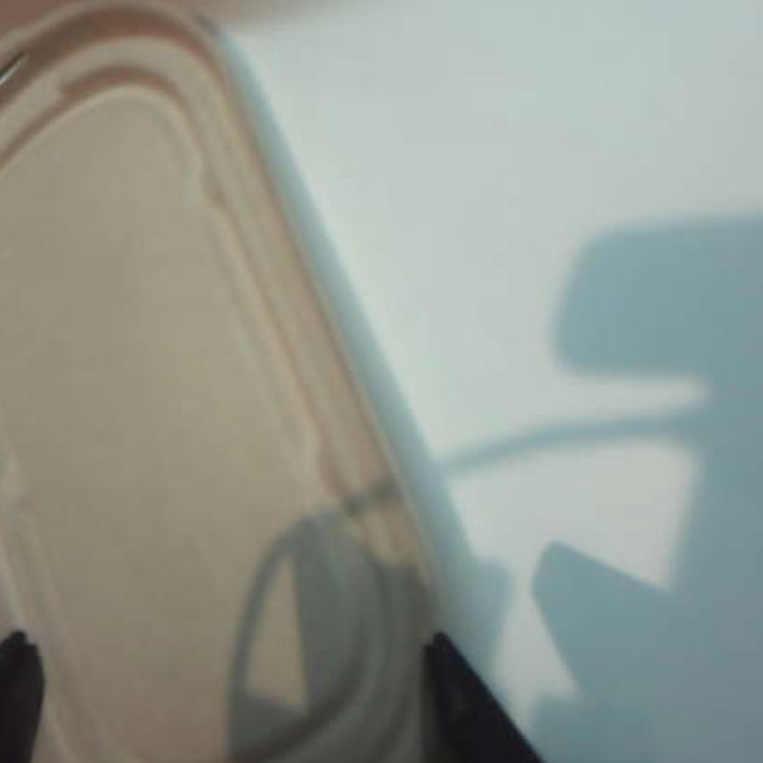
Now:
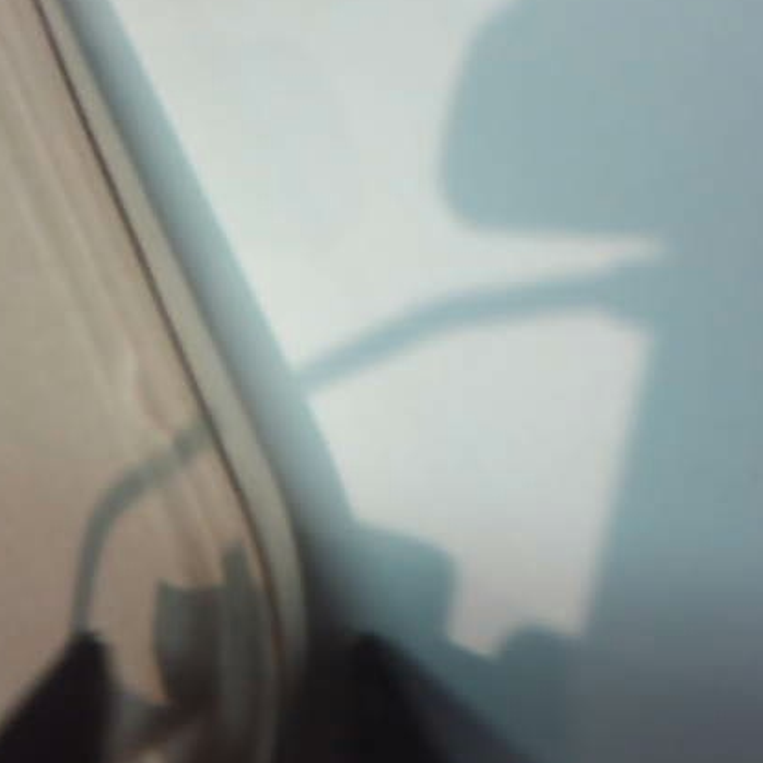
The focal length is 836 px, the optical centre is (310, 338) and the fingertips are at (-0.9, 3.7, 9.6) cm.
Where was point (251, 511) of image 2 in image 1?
[421, 545]
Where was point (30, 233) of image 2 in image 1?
[237, 343]
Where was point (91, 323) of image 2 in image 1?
[283, 412]
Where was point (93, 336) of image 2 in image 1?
[284, 425]
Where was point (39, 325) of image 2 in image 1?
[239, 414]
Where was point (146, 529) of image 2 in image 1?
[317, 565]
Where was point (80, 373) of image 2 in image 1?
[271, 450]
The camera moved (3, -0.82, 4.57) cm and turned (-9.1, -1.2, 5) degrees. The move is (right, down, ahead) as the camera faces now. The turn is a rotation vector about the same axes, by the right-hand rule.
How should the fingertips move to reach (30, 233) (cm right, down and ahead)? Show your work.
Same point in image 1: (237, 343)
Lens distortion: small
With the camera's turn undone = (237, 343) rotated by (9.1, 1.2, -5) degrees = (249, 215)
Disparity in x = 249 − 30 = 219 px
Pixels from centre = 249 − 310 = -61 px
Depth = (focal length × move right − pixels from centre × move ahead) / disparity = (836 × 3 − (-61) × 4.57) / 219 = (2508 − (-278.77)) / 219 = 2786.77 / 219 = 12.7 cm
Right of the camera = (x − centre x) × depth / focal length = (30 − 310) × 12.7 / 836 = -4.3 cm
Down from the camera = (y − centre y) × depth / focal length = (233 − 338) × 12.7 / 836 = -1.6 cm
From the fingertips = (right, down, depth) − fingertips = (-4.3, -1.6, 12.7) − (-0.9, 3.7, 9.6) = (-3.4, -5.3, 3.1) cm
Would closing now pinch that exact spot? no
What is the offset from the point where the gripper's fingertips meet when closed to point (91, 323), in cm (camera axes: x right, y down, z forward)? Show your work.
Same point in image 1: (283, 412)
Lens distortion: small
With the camera's turn undone = (283, 412) rotated by (9.1, 1.2, -5) degrees = (301, 280)
Disparity in x = 301 − 91 = 210 px
Pixels from centre = 301 − 310 = -9 px
Depth = (focal length × move right − pixels from centre × move ahead) / disparity = (836 × 3 − (-9) × 4.57) / 210 = (2508 − (-41.13)) / 210 = 2549.13 / 210 = 12.1 cm
Right of the camera = (x − centre x) × depth / focal length = (91 − 310) × 12.1 / 836 = -3.2 cm
Down from the camera = (y − centre y) × depth / focal length = (323 − 338) × 12.1 / 836 = -0.2 cm
From the fingertips = (right, down, depth) − fingertips = (-3.2, -0.2, 12.1) − (-0.9, 3.7, 9.6) = (-2.3, -3.9, 2.5) cm
Would closing now pinch that exact spot? no
